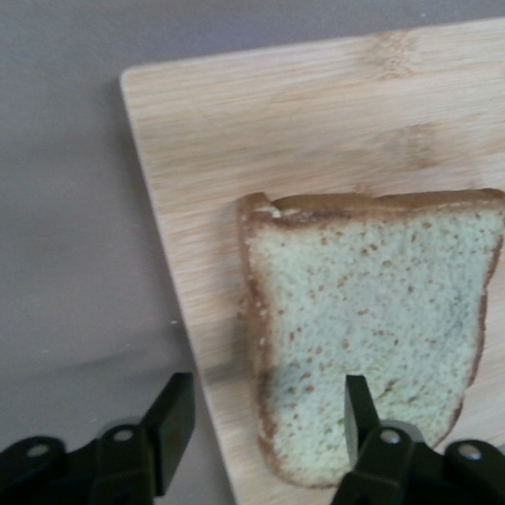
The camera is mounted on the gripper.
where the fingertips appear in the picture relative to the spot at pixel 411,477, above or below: Above.
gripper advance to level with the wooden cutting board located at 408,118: 23 mm.
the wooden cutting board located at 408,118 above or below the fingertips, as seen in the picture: Above.
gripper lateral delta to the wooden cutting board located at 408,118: 55 mm to the right.
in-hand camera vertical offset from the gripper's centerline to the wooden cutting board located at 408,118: 108 mm up.
